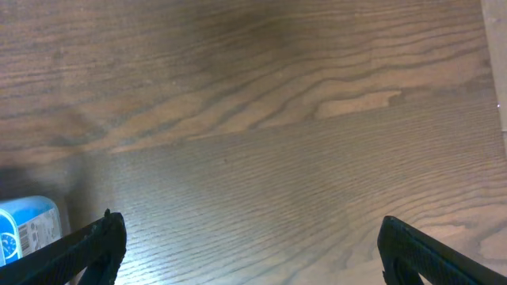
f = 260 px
Q1. Along the tool's pointing axis, how far past the tip is the barcode?
A1. 76 mm

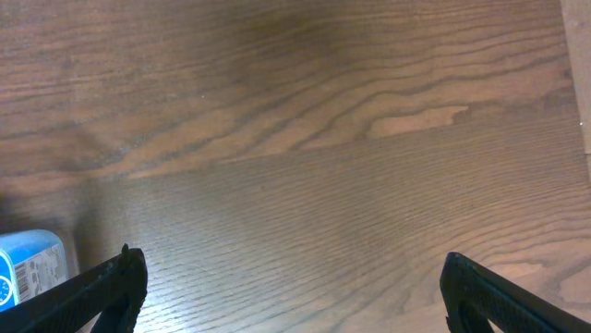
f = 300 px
Q2. Along the tool's pointing axis, how far past the tip is the barcode?
A2. 73 mm

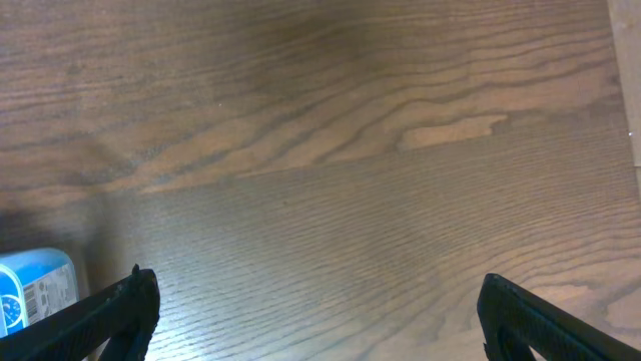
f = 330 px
Q3. Along the tool's pointing axis, how far past the tip is the barcode?
A3. 76 mm

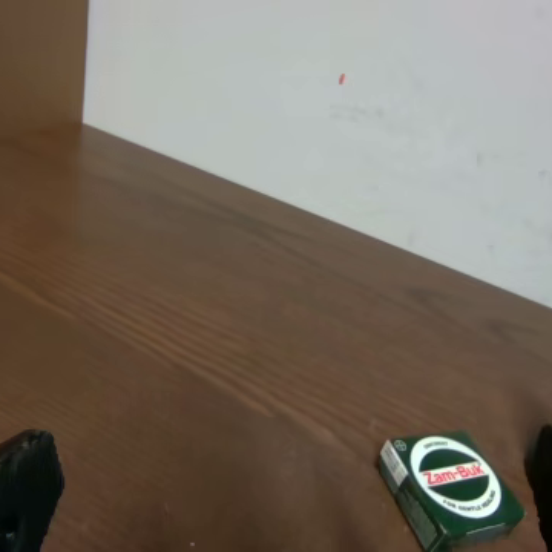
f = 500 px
Q4. Along the tool's pointing axis, how far past the tip is the green square Zam-Buk box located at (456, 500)?
A4. 125 mm

